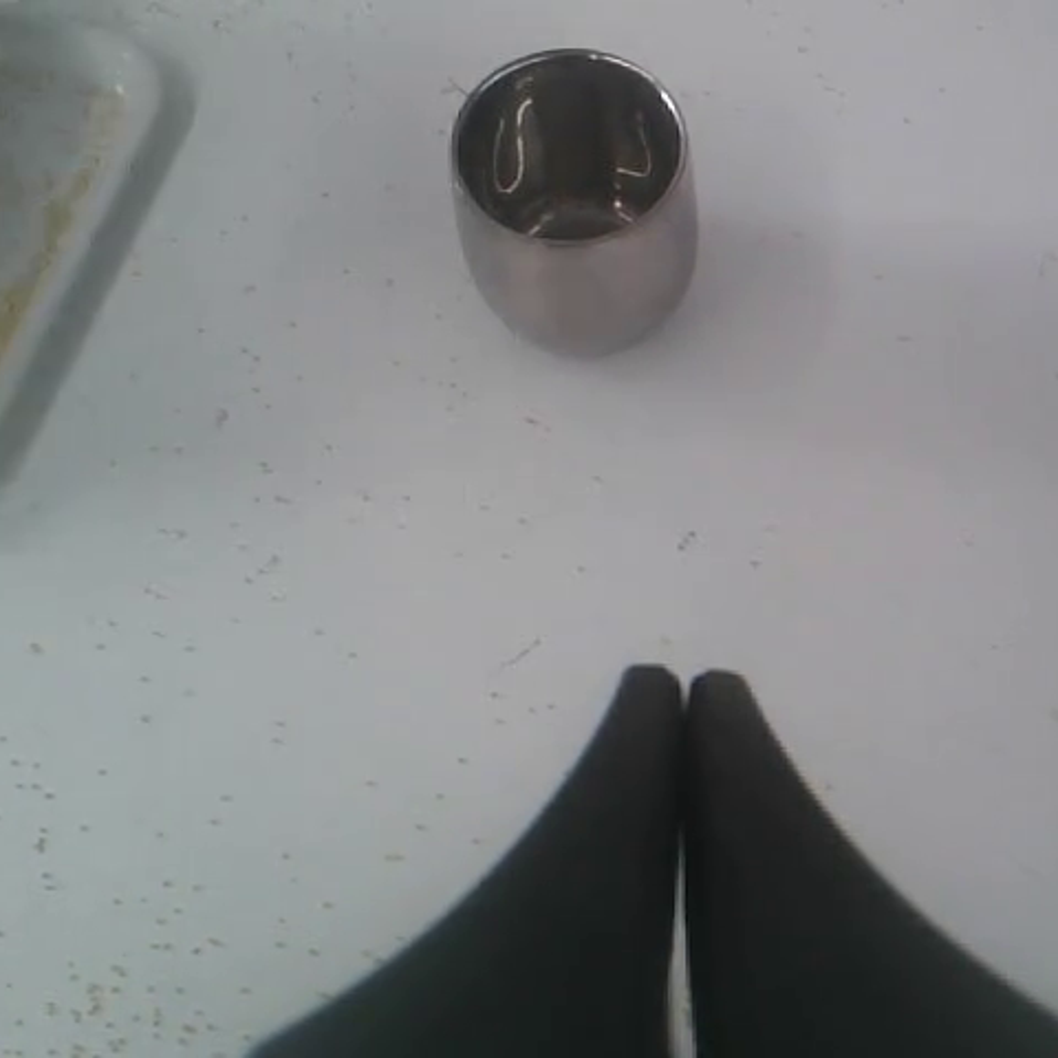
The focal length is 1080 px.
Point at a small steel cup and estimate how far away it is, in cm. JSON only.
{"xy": [571, 166], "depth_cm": 35.2}
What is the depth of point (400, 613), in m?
0.34
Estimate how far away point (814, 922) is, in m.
0.07
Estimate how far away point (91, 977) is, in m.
0.30
